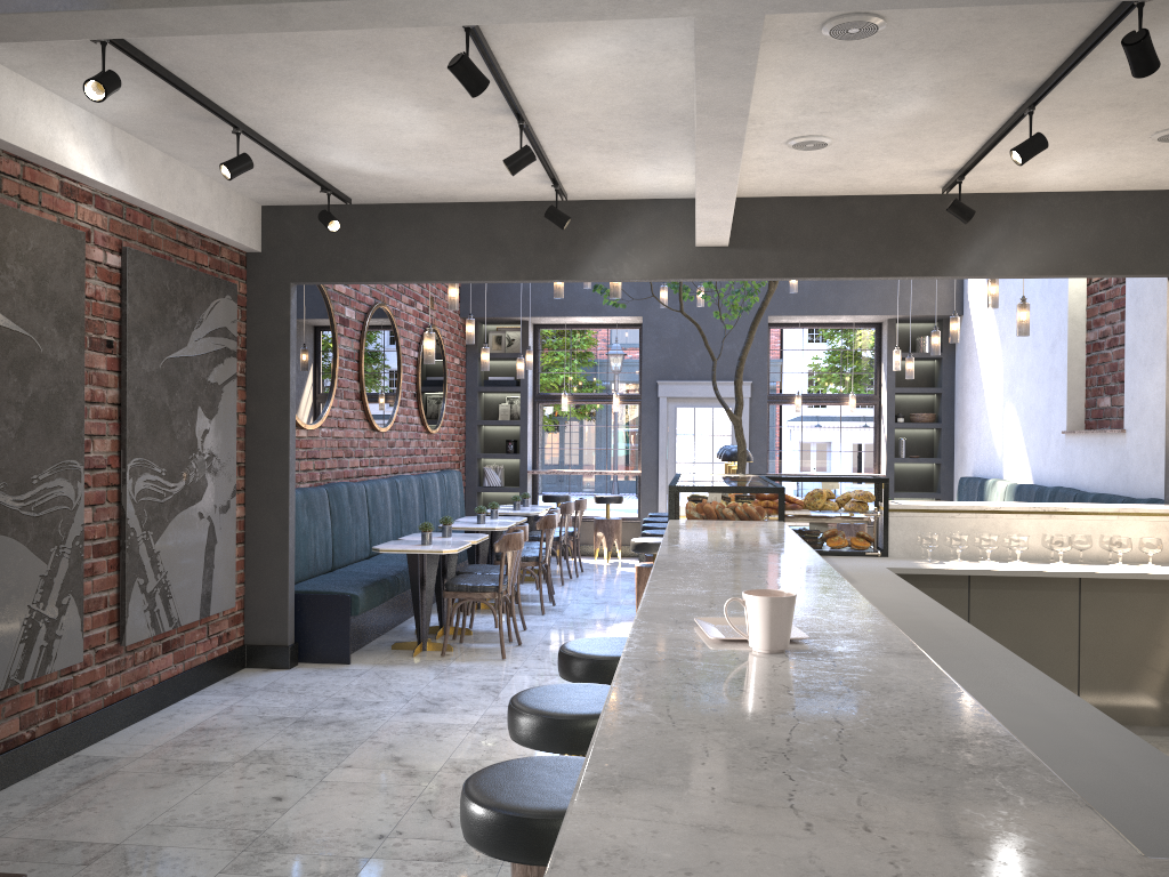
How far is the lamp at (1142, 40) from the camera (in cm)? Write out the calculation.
Edge pixels: (1136, 3), (1155, 72)
Physical size ≈ 23.3 cm
Size in pixels = √((1155 − 1136)² + (72 − 3)²) = 72 px
Focal length ≈ 1010 px
Distance = focal length × physical size ÷ size in pixels = 1010 × 23.3 ÷ 72 = 326.8 cm
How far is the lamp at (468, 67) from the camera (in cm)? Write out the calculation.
Edge pixels: (465, 27), (486, 89)
Physical size ≈ 22.9 cm
Size in pixels = √((486 − 465)² + (89 − 27)²) = 65 px
Distance = focal length × physical size ÷ size in pixels = 1010 × 22.9 ÷ 65 = 355.8 cm
